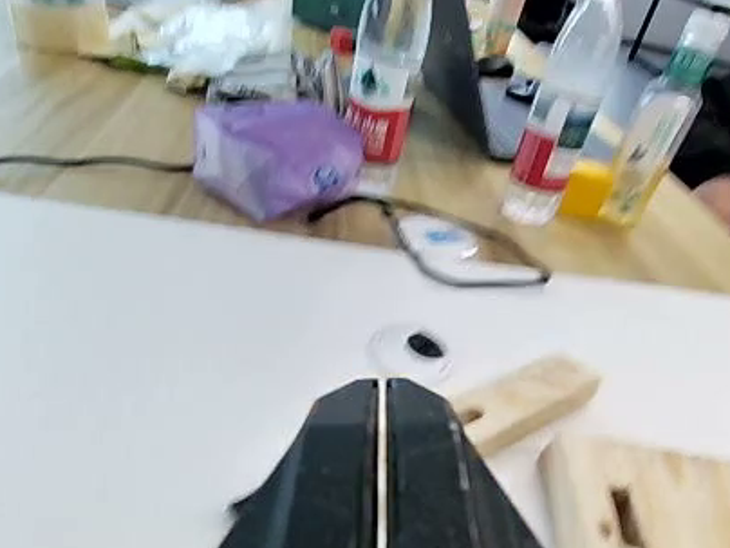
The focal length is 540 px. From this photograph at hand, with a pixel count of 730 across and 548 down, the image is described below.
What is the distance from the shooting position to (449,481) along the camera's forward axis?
6.6 centimetres

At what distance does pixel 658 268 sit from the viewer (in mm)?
558

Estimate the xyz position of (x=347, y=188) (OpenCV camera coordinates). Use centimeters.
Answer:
(-1.6, -8.0, 53.9)

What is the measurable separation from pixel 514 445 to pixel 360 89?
37.8 cm

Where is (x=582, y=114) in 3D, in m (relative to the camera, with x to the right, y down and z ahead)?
(0.206, -0.148, 0.541)

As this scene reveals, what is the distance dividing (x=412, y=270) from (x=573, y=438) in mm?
190

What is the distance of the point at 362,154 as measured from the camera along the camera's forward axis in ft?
1.788

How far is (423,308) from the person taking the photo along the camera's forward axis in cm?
40.2

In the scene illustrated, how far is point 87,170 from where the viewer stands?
502mm

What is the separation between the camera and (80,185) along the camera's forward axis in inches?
18.80

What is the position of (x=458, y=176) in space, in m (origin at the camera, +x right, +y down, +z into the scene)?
(0.107, -0.109, 0.641)

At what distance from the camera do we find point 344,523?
2.36 inches

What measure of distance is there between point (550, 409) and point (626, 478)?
0.193ft

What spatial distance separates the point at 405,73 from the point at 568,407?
34.7 cm

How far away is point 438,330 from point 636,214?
1.208ft

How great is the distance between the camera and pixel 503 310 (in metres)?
0.419

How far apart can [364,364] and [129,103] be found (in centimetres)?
45.9

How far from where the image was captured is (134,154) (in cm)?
54.0
